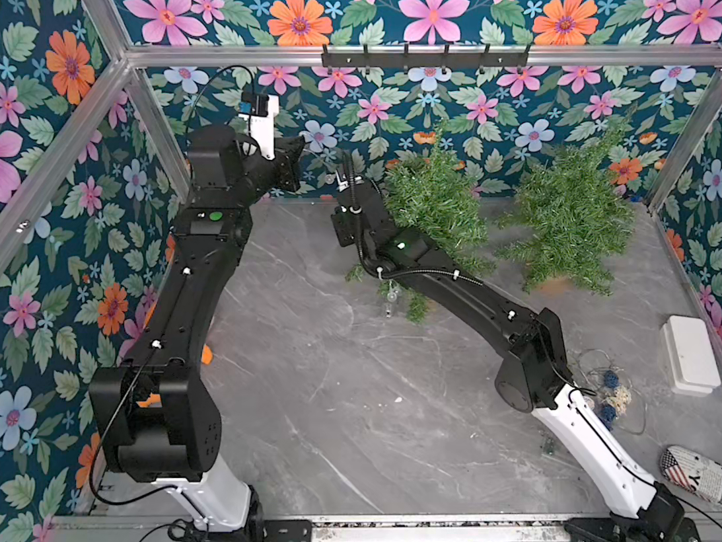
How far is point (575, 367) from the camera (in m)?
0.938
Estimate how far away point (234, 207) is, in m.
0.635
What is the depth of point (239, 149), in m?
0.730
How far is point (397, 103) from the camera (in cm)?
105.7
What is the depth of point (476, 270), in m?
0.960
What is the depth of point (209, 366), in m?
0.945
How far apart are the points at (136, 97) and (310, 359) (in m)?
0.651
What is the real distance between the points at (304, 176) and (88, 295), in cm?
53.1
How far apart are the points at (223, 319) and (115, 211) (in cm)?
30.2
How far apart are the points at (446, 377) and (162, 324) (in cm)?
58.5
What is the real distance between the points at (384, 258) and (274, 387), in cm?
39.6
